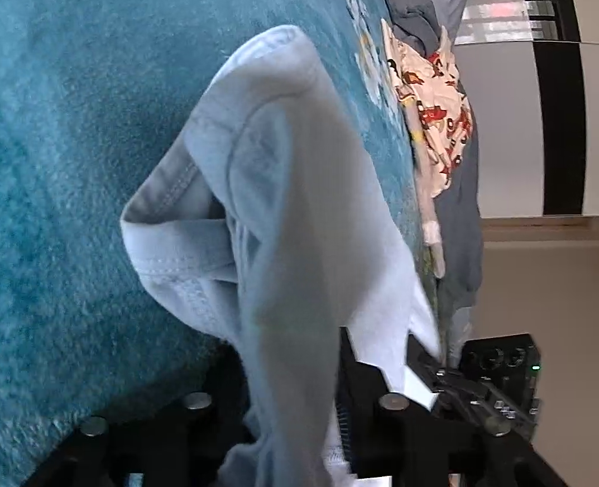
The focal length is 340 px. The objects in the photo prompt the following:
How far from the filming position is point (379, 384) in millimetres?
93

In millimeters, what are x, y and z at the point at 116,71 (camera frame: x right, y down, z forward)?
(-48, -46, 73)

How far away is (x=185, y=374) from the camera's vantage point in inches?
3.80

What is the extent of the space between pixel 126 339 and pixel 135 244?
0.082 ft

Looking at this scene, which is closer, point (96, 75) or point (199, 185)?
point (96, 75)

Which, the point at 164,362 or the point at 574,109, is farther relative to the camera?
the point at 574,109

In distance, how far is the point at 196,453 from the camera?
6.6 centimetres

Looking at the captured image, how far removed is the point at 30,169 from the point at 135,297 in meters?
0.042

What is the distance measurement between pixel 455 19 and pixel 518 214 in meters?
1.339

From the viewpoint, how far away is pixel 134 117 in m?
0.079

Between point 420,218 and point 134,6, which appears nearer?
point 134,6

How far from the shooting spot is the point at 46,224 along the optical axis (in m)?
0.059

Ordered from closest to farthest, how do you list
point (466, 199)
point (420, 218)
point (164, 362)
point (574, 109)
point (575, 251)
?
1. point (164, 362)
2. point (420, 218)
3. point (466, 199)
4. point (574, 109)
5. point (575, 251)

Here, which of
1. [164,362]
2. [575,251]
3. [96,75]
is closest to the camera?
[96,75]

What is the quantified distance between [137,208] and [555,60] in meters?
2.012

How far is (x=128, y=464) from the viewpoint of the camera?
2.40 inches

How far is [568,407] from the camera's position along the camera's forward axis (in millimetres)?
1635

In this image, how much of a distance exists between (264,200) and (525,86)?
192.5 cm

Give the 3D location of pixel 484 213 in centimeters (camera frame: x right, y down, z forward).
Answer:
(111.1, -18.3, 184.7)

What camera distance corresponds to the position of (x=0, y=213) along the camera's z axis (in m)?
0.049

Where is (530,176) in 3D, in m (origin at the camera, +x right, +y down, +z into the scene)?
(1.325, -0.386, 1.617)

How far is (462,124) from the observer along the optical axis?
54.9 centimetres

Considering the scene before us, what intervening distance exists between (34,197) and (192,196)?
0.156 ft
